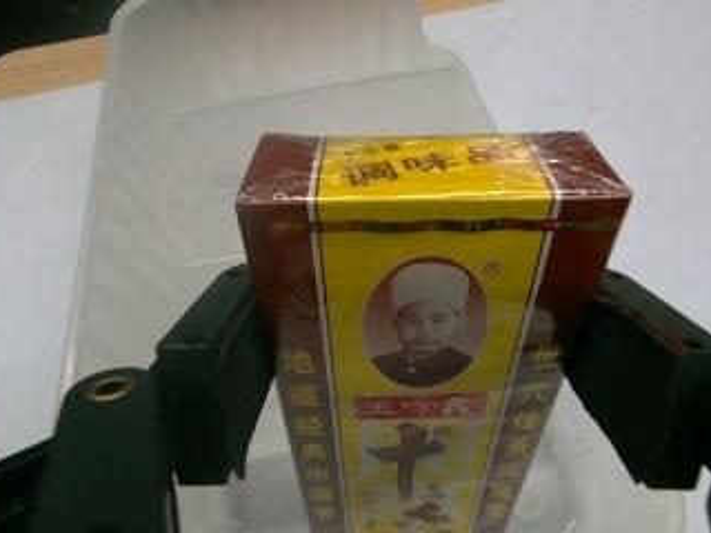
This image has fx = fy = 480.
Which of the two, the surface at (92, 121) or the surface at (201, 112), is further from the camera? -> the surface at (92, 121)
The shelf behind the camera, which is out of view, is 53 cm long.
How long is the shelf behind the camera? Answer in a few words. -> It's 53 cm long.
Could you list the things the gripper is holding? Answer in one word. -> Box
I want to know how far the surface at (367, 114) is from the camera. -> 224 mm
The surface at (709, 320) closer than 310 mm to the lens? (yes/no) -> yes
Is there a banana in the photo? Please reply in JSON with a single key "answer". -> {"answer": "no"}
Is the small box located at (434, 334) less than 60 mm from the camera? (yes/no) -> no
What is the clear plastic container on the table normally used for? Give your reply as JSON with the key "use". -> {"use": "holding or storing things"}
